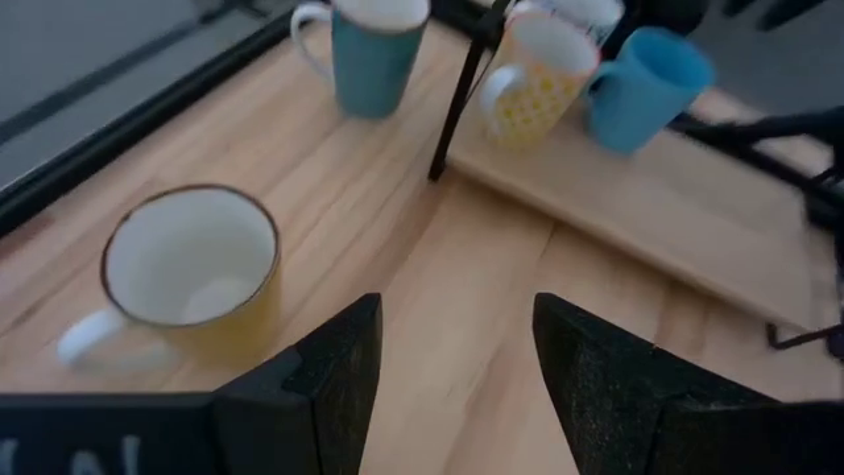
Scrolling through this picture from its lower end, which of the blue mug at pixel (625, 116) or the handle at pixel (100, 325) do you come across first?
The handle.

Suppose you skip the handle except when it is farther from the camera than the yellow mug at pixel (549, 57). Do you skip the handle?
Yes.

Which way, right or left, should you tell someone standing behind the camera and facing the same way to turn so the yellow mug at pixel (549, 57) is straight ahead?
Right.

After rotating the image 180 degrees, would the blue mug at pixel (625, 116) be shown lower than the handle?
Yes.

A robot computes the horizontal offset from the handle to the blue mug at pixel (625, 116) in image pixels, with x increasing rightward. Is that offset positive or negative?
Positive.

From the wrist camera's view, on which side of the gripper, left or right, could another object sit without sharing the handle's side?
Right.

